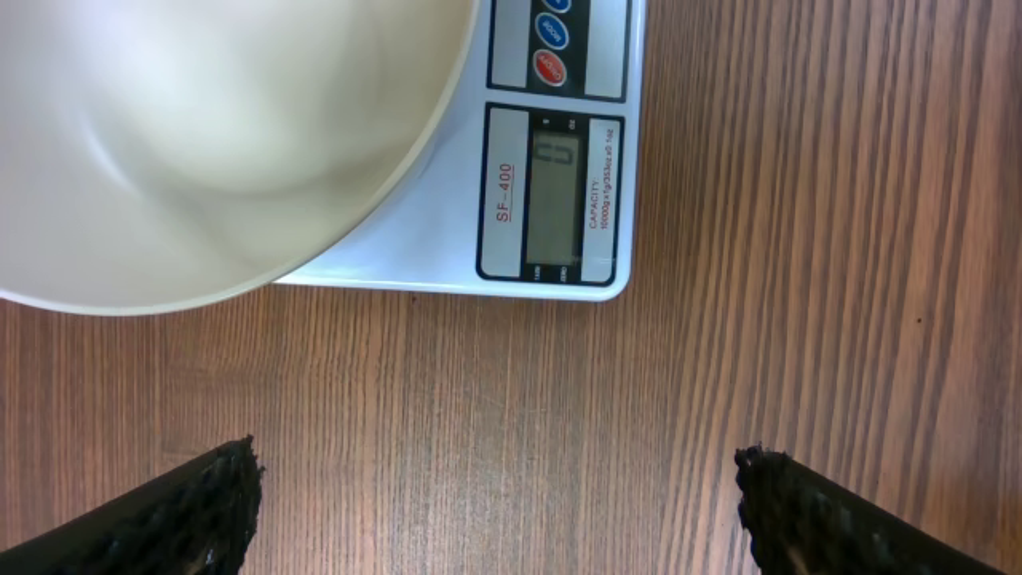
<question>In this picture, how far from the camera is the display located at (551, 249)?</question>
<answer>20.3 cm</answer>
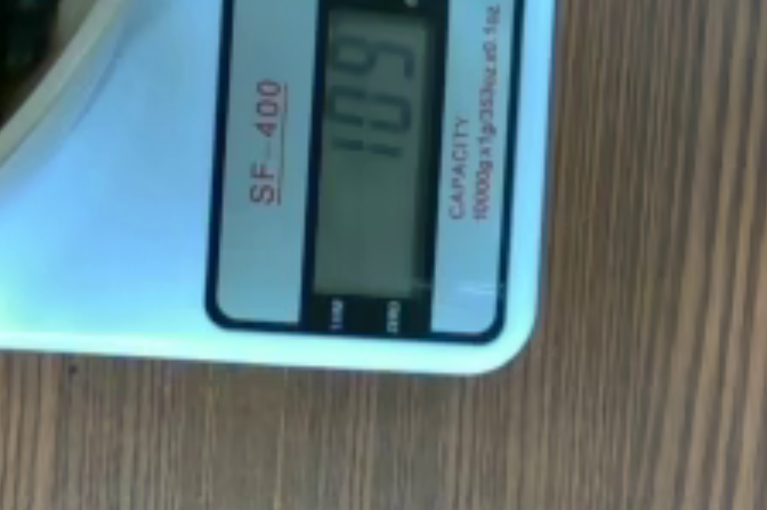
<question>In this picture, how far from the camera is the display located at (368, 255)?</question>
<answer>20.3 cm</answer>
